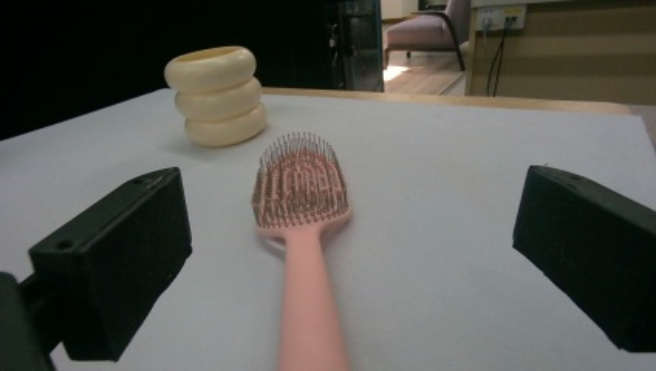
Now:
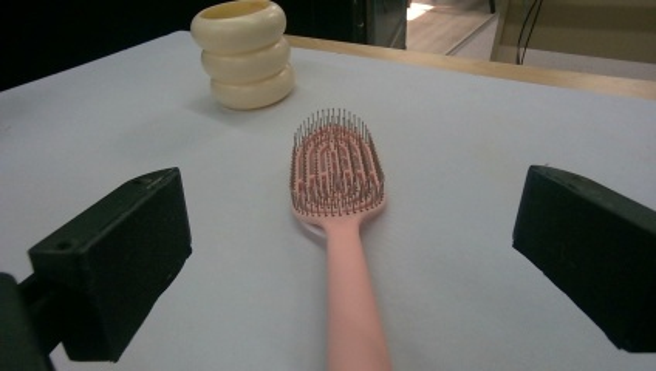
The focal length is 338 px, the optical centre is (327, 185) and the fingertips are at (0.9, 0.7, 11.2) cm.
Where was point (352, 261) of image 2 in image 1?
[310, 266]
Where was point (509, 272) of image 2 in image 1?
[484, 274]
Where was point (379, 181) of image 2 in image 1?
[344, 194]
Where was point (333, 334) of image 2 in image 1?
[285, 334]
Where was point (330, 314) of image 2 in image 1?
[284, 315]
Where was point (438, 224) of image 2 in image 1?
[405, 232]
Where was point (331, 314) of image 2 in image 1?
[285, 315]
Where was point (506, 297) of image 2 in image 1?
[481, 297]
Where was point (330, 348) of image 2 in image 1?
[282, 348]
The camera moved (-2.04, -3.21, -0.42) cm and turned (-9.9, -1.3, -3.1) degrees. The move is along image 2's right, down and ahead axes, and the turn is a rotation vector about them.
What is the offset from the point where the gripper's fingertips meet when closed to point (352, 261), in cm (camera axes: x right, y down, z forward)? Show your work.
Same point in image 1: (310, 266)
Lens distortion: small
With the camera's turn undone = (310, 266) rotated by (9.9, 1.3, 3.1) degrees = (315, 205)
Disparity in y = 205 − 261 = -56 px
Pixels from centre = 205 − 185 = 20 px
Depth = (focal length × move down − pixels from centre × move ahead) ÷ disparity = (338 × (-3.21) − 20 × (-0.42)) ÷ (-56) = (-1084.98 − (-8.4)) ÷ (-56) = -1076.58 ÷ (-56) = 19.2 cm
Right of the camera = (x − centre x) × depth ÷ focal length = (352 − 327) × 19.2 ÷ 338 = 1.4 cm
Down from the camera = (y − centre y) × depth ÷ focal length = (261 − 185) × 19.2 ÷ 338 = 4.3 cm
Offset = (right, down, depth) − fingertips = (1.4, 4.3, 19.2) − (0.9, 0.7, 11.2) = (0.5, 3.6, 8.0) cm
Between the fingers? no
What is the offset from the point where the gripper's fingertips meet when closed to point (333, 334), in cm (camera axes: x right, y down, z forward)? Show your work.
Same point in image 1: (285, 334)
Lens distortion: small
With the camera's turn undone = (285, 334) rotated by (9.9, 1.3, 3.1) degrees = (289, 266)
Disparity in y = 266 − 334 = -68 px
Pixels from centre = 266 − 185 = 81 px
Depth = (focal length × move down − pixels from centre × move ahead) ÷ disparity = (338 × (-3.21) − 81 × (-0.42)) ÷ (-68) = (-1084.98 − (-34.02)) ÷ (-68) = -1050.96 ÷ (-68) = 15.5 cm
Right of the camera = (x − centre x) × depth ÷ focal length = (333 − 327) × 15.5 ÷ 338 = 0.3 cm
Down from the camera = (y − centre y) × depth ÷ focal length = (334 − 185) × 15.5 ÷ 338 = 6.8 cm
Offset = (right, down, depth) − fingertips = (0.3, 6.8, 15.5) − (0.9, 0.7, 11.2) = (-0.6, 6.1, 4.3) cm
Between the fingers? no
